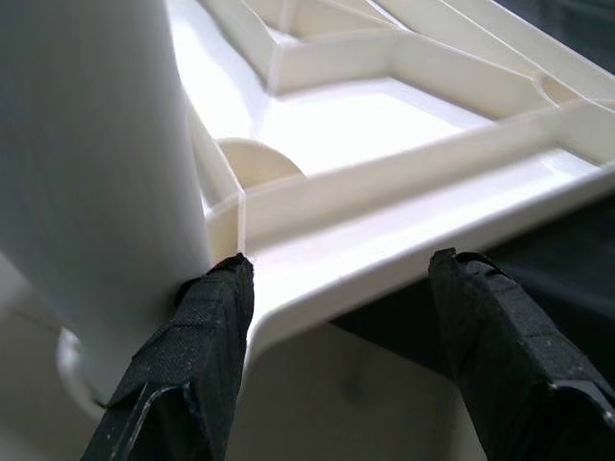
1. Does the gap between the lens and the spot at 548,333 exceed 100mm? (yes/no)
No.
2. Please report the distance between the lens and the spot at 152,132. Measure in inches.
2.5in.
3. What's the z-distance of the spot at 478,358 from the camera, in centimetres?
7.5cm.
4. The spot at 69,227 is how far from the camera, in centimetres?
6.5cm.
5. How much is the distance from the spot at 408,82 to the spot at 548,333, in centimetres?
21.4cm.
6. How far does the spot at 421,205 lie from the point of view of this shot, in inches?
7.1in.
